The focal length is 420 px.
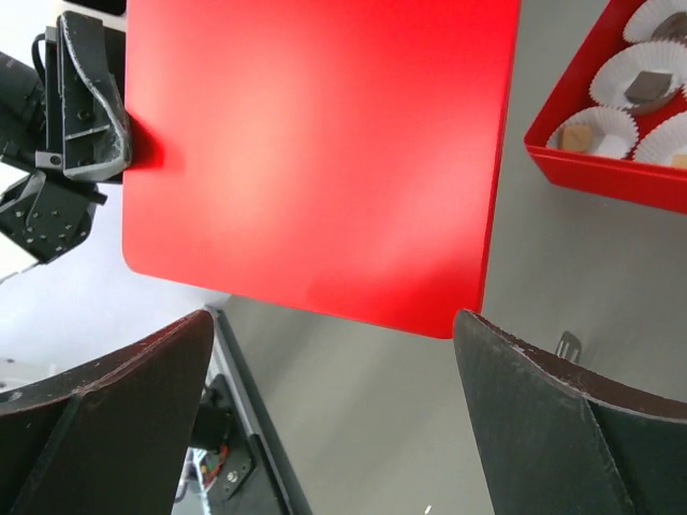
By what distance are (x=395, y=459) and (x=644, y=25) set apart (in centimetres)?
48.7

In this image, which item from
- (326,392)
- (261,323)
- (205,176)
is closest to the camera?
(205,176)

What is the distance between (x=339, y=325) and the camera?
55.8 centimetres

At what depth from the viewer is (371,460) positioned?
0.437 m

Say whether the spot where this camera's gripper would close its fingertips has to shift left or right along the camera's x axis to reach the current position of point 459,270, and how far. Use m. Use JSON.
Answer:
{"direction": "right", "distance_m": 0.046}

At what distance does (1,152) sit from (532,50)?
56.1 centimetres

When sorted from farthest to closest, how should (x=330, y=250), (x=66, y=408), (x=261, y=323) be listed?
(x=261, y=323)
(x=330, y=250)
(x=66, y=408)

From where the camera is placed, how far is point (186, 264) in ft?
0.715

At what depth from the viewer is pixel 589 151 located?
0.401m

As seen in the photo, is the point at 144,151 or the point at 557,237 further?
the point at 557,237

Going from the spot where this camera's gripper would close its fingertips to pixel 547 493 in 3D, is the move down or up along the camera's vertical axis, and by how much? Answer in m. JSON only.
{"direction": "down", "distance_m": 0.026}

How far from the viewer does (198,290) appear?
2.820 feet

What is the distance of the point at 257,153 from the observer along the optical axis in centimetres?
18.9

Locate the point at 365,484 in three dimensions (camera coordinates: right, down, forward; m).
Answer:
(0.023, 0.230, 0.431)

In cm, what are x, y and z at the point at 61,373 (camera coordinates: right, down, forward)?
(-5.9, 2.4, 8.8)

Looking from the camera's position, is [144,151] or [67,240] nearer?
[144,151]

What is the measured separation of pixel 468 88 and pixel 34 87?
323 millimetres

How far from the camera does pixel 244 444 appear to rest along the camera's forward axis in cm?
57.6

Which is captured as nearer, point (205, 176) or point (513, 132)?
point (205, 176)

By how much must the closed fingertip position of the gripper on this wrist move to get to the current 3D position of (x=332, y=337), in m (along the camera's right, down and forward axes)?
(-0.011, 0.081, 0.411)

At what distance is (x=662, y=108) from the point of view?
1.199 feet

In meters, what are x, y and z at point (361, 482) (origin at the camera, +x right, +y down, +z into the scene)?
(0.019, 0.230, 0.435)

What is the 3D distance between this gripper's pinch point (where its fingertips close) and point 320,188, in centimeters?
5.8

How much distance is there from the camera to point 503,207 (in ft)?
1.484

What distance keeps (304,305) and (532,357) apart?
0.108 metres

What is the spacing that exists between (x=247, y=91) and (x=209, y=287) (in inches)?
3.76

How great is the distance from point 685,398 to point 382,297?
0.840 feet
